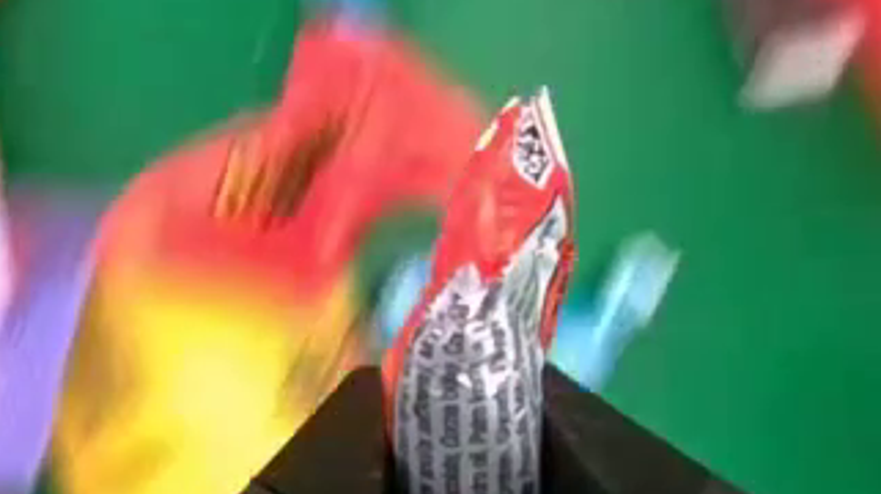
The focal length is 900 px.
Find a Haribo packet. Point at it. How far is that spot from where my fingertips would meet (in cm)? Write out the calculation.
Where the fingertips would meet: pixel (443, 423), depth: about 10.9 cm
Haribo packet: pixel (465, 355), depth: about 8.3 cm
Ahead = object depth - fingertip depth = 8.3 - 10.9 = -2.6 cm
Right of the fingertips: about -0.1 cm
Down from the fingertips: about -1.1 cm
Straight-line distance = sqrt(ahead^2 + right^2 + down^2) = sqrt((-2.6)^2 + (-0.1)^2 + (-1.1)^2) = 2.8 cm
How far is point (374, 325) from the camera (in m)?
0.21
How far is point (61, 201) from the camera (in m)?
0.20
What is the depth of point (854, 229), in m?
0.25
